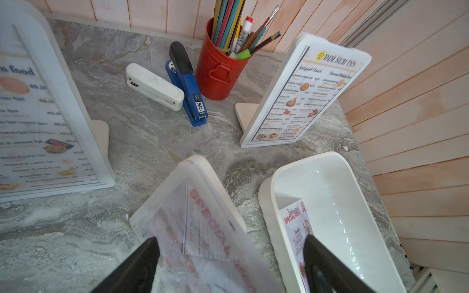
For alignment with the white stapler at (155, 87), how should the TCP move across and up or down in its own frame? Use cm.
It's 13.3 cm to the left and 4.8 cm up in the gripper's frame.

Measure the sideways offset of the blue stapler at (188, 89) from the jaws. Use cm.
Something like 7.9 cm to the left.

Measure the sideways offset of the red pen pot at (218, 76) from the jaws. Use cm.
Something like 2.3 cm to the left.

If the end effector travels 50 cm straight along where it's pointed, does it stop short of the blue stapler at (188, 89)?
no

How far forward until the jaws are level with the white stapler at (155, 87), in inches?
Around 9.7 in forward.

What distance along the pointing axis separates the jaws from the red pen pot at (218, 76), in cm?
Approximately 27.5 cm.

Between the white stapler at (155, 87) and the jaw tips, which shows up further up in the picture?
The white stapler at (155, 87) is further up in the picture.

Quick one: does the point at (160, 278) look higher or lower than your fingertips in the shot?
The point at (160, 278) is lower in the shot.

